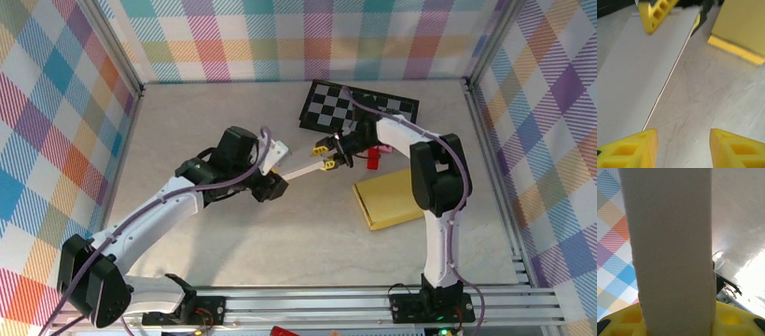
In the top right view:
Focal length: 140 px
Q: Tell me how the hand must move, in its own frame, to be at the paper box at 632,80.
A: Travel 5.7 centimetres to the left, 0.8 centimetres up and 7.4 centimetres forward.
